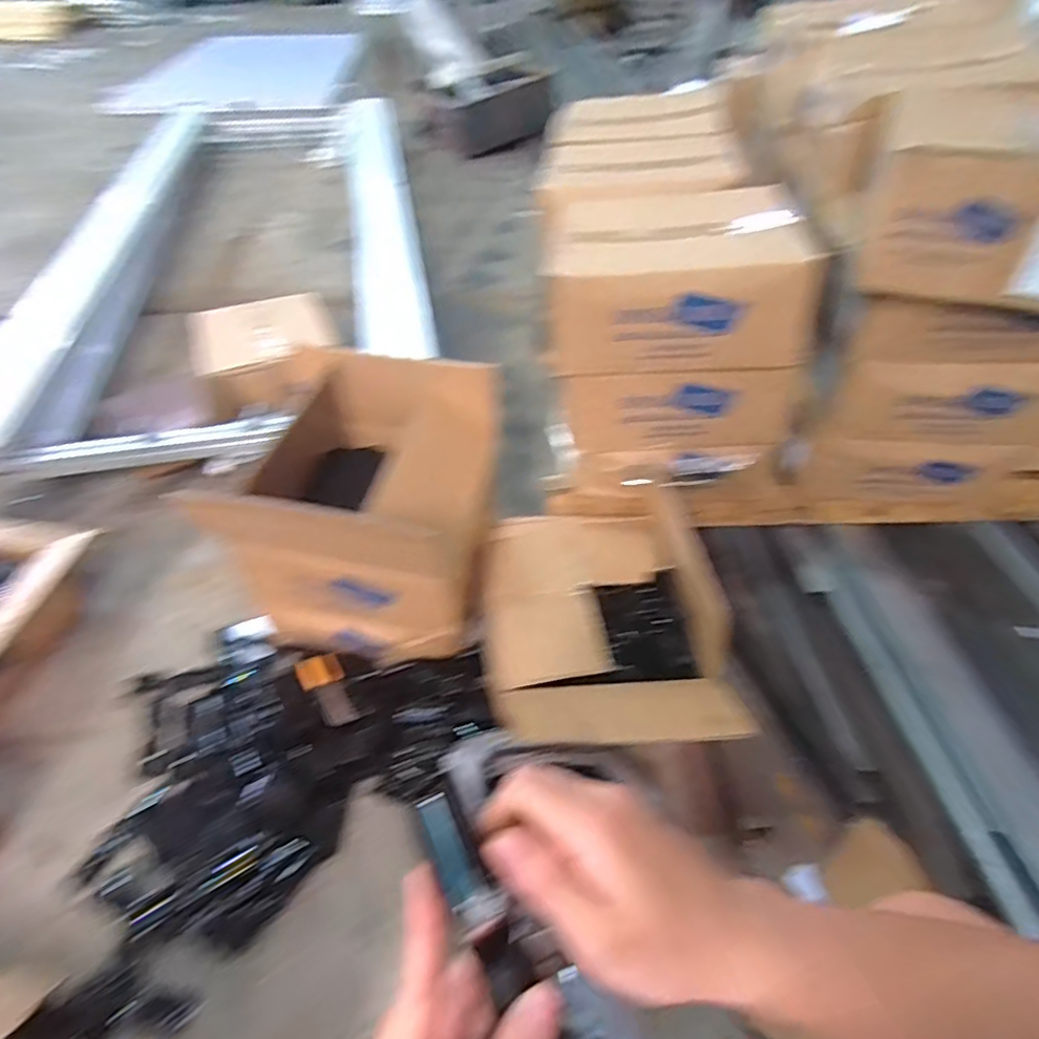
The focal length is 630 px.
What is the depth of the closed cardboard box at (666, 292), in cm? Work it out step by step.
Edges: (542, 274), (827, 263)
Actual size ≈ 38.2 cm
Size in pixels = √((827 − 542)² + (274 − 263)²) = 285 px
Depth = focal length × actual size / size in pixels = 630 × 38.2 / 285 = 84.4 cm
